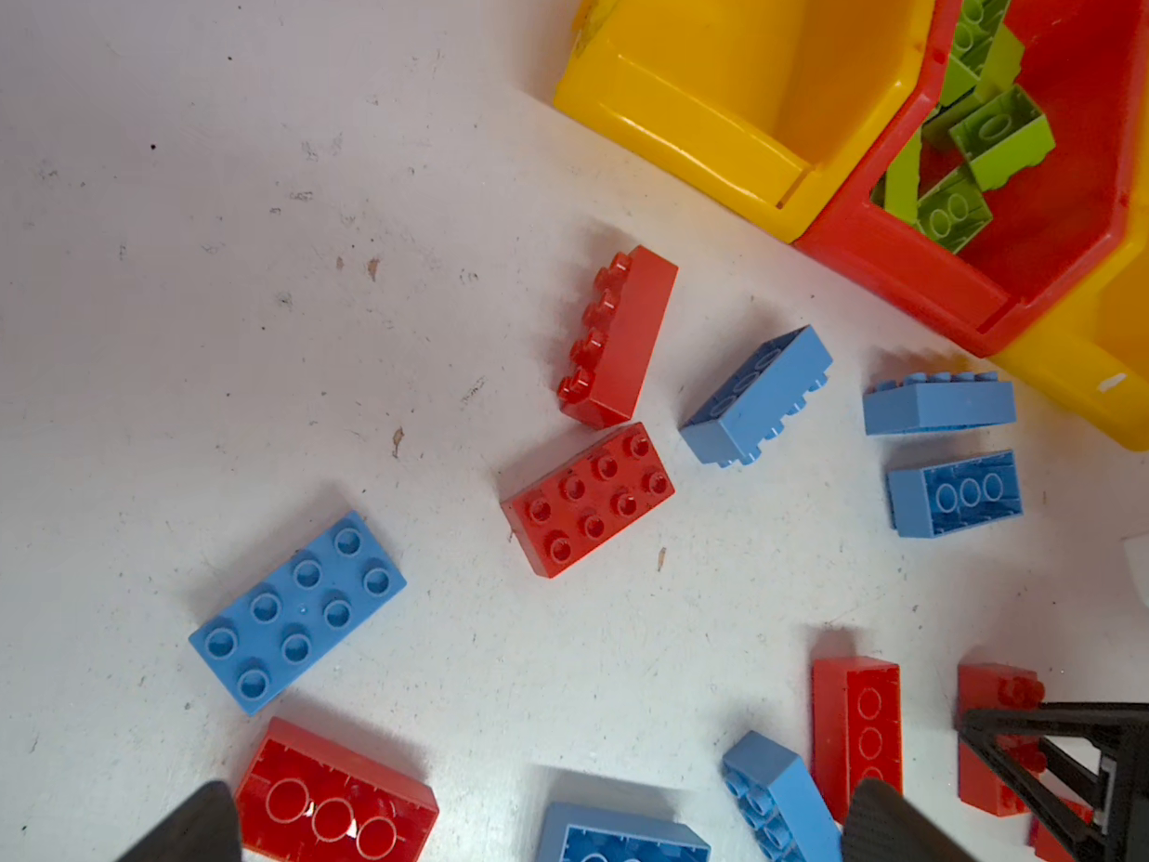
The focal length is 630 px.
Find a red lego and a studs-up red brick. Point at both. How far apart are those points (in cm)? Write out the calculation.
Red lego: pixel (342, 817), depth ≈ 20.8 cm
Studs-up red brick: pixel (582, 504), depth ≈ 24.6 cm
Offset across the image ≈ 12.6 cm
Depth offset = 24.6 - 20.8 = 3.8 cm
Straight-line distance = √(offset across the image² + depth offset²) = √(12.6² + 3.8²) = 13.2 cm
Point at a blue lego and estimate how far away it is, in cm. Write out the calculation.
Position in the image: (261, 644)
Edges: (271, 575), (330, 649)
Span in pixels = √((330 - 271)² + (649 - 575)²) = 95 px
Real span ≈ 3.1 cm
Distance = focal length · real span / span in pixels = 630 · 3.1 / 95 = 20.6 cm
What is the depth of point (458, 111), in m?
0.259
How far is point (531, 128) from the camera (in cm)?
26.9
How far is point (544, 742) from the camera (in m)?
0.253
